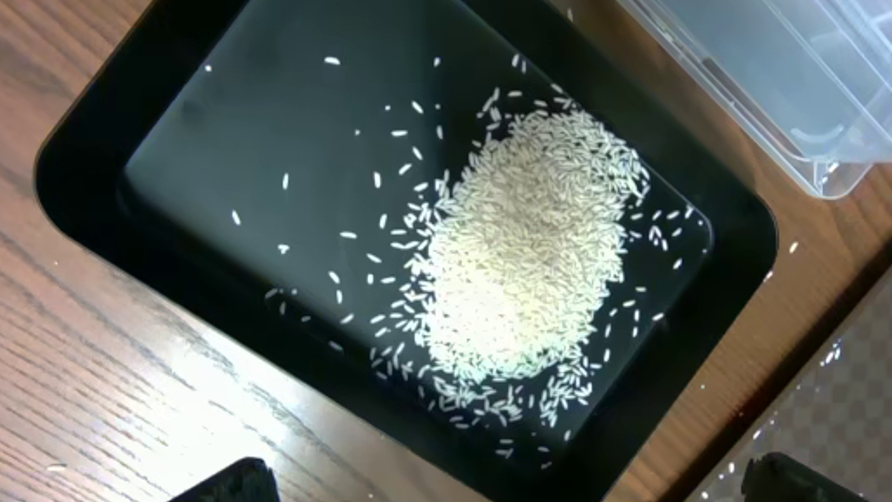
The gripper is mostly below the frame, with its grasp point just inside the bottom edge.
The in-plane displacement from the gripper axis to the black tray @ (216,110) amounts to 5.0in to the left and 1.3in up.
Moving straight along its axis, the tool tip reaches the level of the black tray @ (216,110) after 7.3in.
